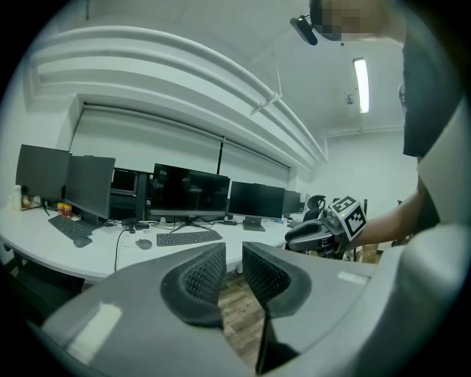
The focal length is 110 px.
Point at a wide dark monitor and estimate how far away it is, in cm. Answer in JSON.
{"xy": [180, 191], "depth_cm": 76.8}
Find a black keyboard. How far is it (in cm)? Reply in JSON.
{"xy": [171, 238], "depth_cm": 58.2}
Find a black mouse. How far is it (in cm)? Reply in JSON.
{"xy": [144, 244], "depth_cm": 45.7}
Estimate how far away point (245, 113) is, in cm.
123.2
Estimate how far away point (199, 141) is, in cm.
124.6
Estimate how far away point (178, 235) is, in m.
0.638
